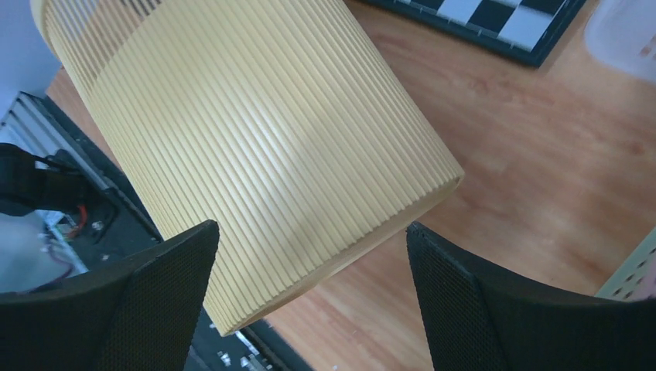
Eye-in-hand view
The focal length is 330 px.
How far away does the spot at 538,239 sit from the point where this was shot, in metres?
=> 0.315 m
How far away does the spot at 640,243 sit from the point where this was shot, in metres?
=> 0.288 m
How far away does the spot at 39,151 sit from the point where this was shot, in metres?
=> 0.623 m
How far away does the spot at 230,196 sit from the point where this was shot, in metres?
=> 0.193 m
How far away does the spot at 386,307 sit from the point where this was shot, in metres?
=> 0.355 m
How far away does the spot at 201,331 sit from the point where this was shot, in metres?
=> 0.431 m
